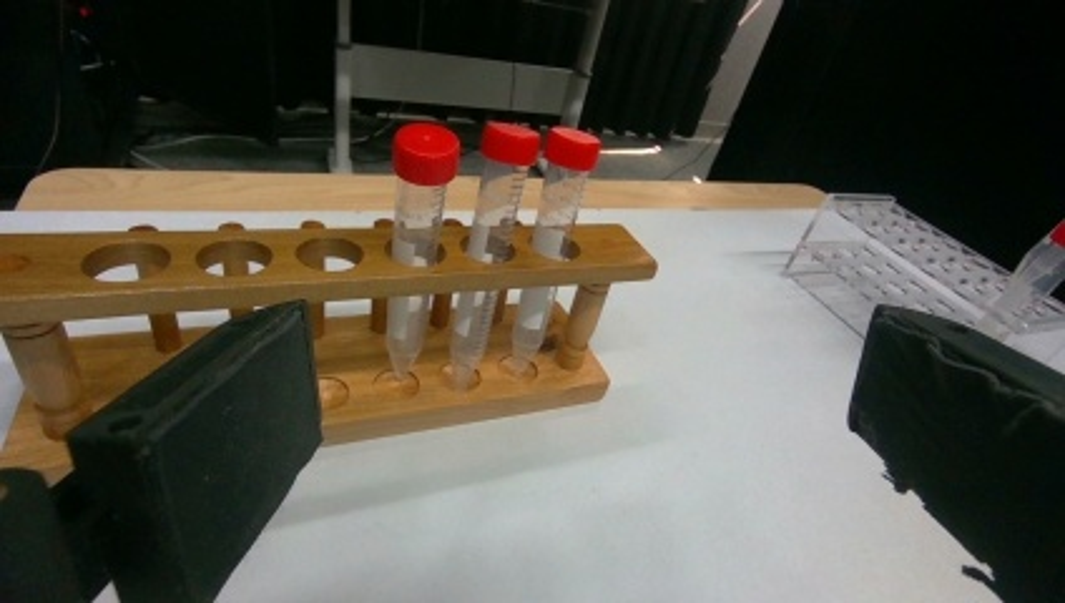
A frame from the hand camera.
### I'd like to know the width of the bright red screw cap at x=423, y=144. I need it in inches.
0.8

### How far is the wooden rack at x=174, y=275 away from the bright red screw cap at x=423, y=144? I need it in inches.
3.4

